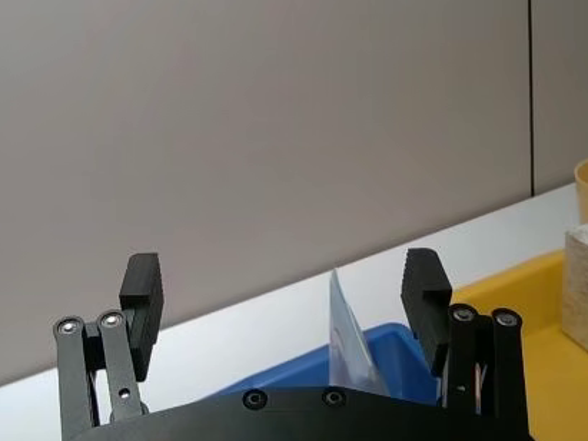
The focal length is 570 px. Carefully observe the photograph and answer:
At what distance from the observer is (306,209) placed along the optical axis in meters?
0.606

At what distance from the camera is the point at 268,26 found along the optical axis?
1.652 feet

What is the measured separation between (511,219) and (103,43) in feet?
1.624

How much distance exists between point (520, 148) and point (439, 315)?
59.9 centimetres

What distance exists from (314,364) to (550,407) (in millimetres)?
183

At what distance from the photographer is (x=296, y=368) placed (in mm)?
416

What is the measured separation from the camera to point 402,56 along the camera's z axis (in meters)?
0.572

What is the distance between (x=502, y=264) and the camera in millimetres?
614

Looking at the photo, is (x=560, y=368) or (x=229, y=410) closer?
(x=229, y=410)

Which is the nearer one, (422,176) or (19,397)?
(19,397)

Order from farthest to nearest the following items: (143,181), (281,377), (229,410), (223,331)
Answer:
(223,331), (143,181), (281,377), (229,410)

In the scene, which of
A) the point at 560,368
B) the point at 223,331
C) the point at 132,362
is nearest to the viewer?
the point at 132,362

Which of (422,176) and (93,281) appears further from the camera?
(422,176)

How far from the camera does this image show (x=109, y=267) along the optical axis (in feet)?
1.765

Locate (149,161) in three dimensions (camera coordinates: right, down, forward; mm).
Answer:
(-133, -55, 512)

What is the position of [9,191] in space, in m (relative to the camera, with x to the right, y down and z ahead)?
(-0.245, -0.025, 0.470)

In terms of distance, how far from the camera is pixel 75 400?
0.136 metres

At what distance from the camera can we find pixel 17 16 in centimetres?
41.9

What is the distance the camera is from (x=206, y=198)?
55.0 cm

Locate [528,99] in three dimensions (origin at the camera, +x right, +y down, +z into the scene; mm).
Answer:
(273, -142, 666)

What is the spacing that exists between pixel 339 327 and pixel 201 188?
264 mm

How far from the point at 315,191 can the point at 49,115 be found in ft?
0.900

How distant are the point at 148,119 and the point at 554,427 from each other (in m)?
0.407
